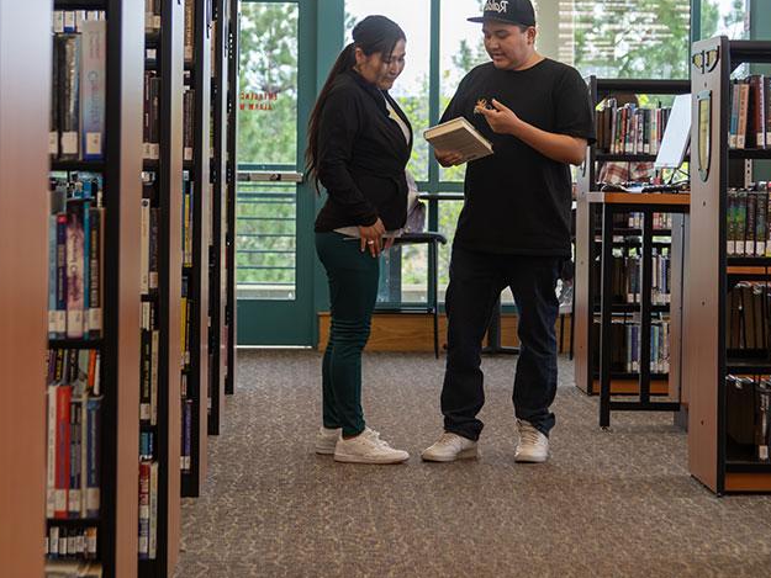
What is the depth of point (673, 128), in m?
6.12
